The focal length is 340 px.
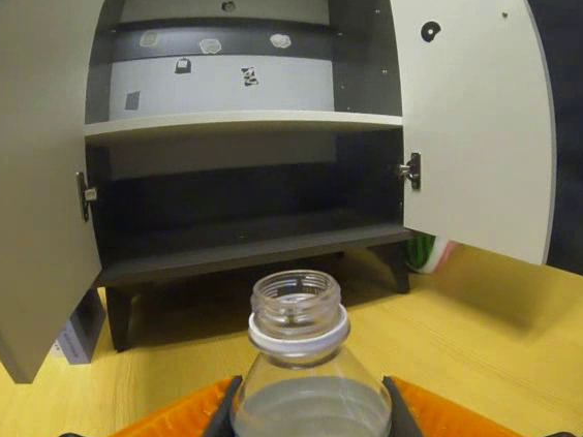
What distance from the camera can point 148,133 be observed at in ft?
1.347

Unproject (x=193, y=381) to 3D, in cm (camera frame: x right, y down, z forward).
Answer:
(-12.0, 21.6, 33.5)

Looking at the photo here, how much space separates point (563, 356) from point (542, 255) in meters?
0.174

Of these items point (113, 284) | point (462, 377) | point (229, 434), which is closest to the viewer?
point (229, 434)

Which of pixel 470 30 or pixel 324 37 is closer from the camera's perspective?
pixel 470 30

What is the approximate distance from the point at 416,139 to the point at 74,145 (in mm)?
456

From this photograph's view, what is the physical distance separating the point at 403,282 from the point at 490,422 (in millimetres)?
461

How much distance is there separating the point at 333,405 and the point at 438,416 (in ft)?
0.139

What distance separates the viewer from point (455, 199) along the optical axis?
402 millimetres

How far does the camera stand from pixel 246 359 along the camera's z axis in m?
0.387

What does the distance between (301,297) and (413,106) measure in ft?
1.477

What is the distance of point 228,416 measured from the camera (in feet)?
0.347

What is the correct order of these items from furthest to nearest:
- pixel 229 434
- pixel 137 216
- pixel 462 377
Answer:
pixel 137 216 → pixel 462 377 → pixel 229 434

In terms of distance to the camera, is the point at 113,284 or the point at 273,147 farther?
the point at 273,147

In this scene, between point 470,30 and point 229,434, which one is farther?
point 470,30

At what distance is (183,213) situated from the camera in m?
0.614

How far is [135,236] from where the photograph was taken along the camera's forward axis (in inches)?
22.03

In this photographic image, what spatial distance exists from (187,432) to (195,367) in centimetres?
31.4

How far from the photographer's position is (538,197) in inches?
11.11

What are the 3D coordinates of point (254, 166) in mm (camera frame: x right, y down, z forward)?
(-74, -117, 649)

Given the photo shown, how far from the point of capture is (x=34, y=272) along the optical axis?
18.5 centimetres

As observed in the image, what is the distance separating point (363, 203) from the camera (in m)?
0.623

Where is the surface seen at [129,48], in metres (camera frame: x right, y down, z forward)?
(-0.334, -0.402, 0.534)
